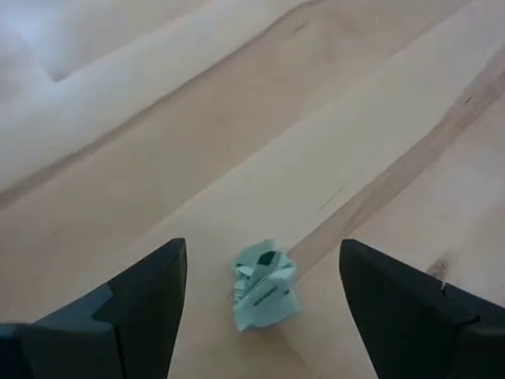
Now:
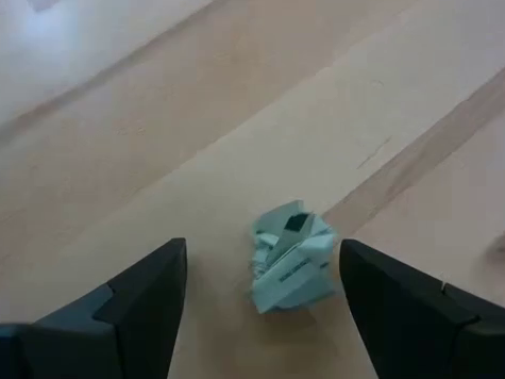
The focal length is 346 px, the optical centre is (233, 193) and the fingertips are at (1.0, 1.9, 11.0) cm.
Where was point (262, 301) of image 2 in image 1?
[241, 321]
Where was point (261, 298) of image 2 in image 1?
[240, 318]
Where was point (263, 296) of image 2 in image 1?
[241, 317]
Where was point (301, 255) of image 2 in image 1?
[270, 284]
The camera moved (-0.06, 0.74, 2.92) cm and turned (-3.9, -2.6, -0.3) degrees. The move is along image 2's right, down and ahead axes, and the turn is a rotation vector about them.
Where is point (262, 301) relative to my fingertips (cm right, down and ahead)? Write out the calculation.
In image 1: (241, 321)
Lens distortion: small
With the camera's turn undone = (241, 321) rotated by (3.9, 2.6, 0.3) degrees = (256, 295)
Disparity in x = 256 - 262 = -6 px, too small to triangulate
Estimated depth: about 10.5 cm
Right of the camera = (x - centre x) * depth / focal length = (262 - 233) * 10.5 / 346 = 0.9 cm
Down from the camera = (y - centre y) * depth / focal length = (301 - 193) * 10.5 / 346 = 3.3 cm
From the fingertips = (right, down, depth) - fingertips = (0.9, 3.3, 10.5) - (1.0, 1.9, 11.0) = (-0.1, 1.4, -0.5) cm
Between the fingers? maybe
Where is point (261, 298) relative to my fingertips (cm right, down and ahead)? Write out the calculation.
In image 1: (240, 318)
Lens distortion: small
With the camera's turn undone = (240, 318) rotated by (3.9, 2.6, 0.3) degrees = (255, 292)
Disparity in x = 255 - 261 = -6 px, too small to triangulate
Estimated depth: about 10.5 cm
Right of the camera = (x - centre x) * depth / focal length = (261 - 233) * 10.5 / 346 = 0.8 cm
Down from the camera = (y - centre y) * depth / focal length = (298 - 193) * 10.5 / 346 = 3.2 cm
From the fingertips = (right, down, depth) - fingertips = (0.8, 3.2, 10.5) - (1.0, 1.9, 11.0) = (-0.2, 1.3, -0.5) cm
Between the fingers? maybe
